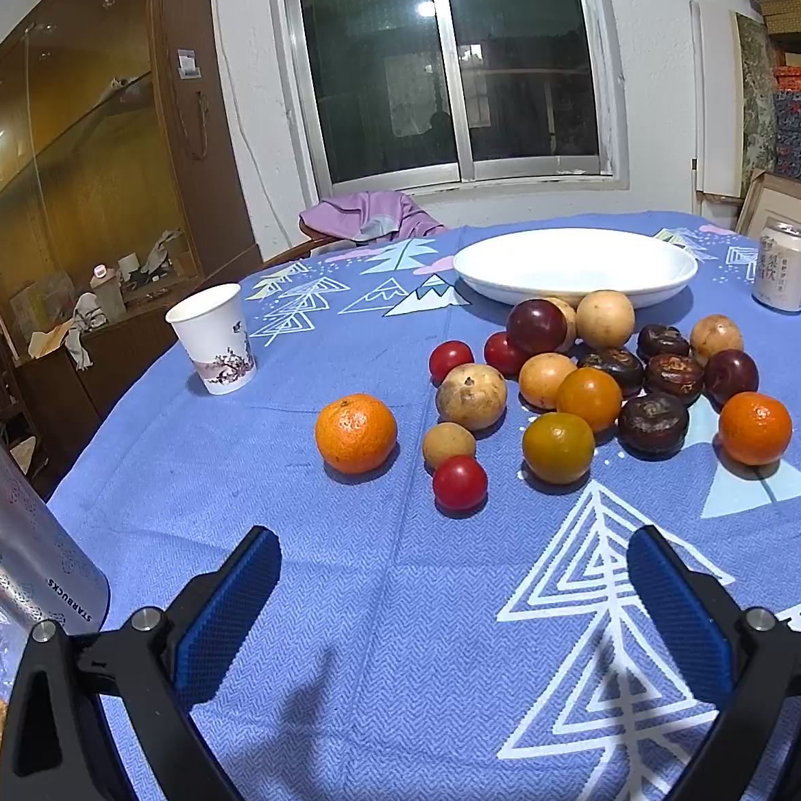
To get the paper cup at <210, 321> to the position of the small orange at <354, 429>, move it in camera terms 14.6 cm to the right, 8.4 cm down and 7.7 cm back.
In the image, the small orange at <354, 429> is, relative to the white dish at <567, 263>, on the left.
the paper cup is the destination; in depth from the camera, the white dish at <567, 263> goes closer
Vertical direction of the small orange at <354, 429> from the white dish at <567, 263> in the frame: down
To place the purple cloth at <369, 216> at the white dish at <567, 263>, the robot would have to move it horizontally to the right in the image.
versus the small orange at <354, 429>, the purple cloth at <369, 216> in camera depth: farther
Vertical direction of the purple cloth at <369, 216> from the small orange at <354, 429> in the frame: up
